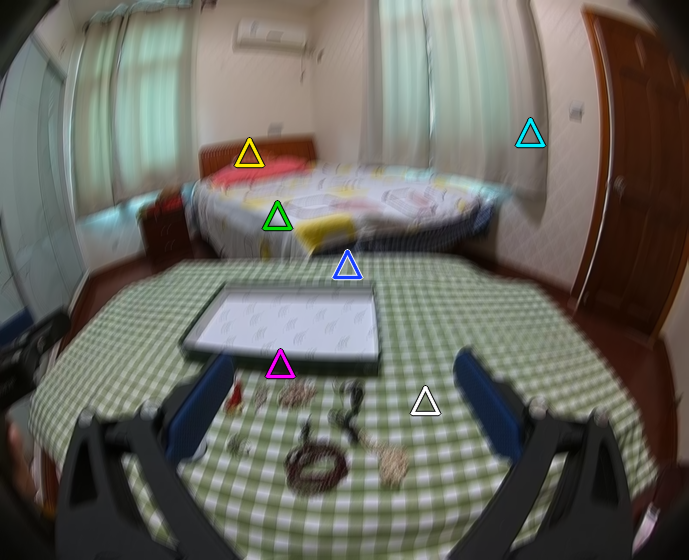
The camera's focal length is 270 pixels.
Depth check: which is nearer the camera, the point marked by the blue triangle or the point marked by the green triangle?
the point marked by the blue triangle
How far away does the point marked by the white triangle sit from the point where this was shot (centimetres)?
31.9 cm
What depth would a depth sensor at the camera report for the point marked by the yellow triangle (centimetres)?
249.0 cm
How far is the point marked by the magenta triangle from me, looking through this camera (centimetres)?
36.8 cm
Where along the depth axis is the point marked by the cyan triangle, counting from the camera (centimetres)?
113.1 cm
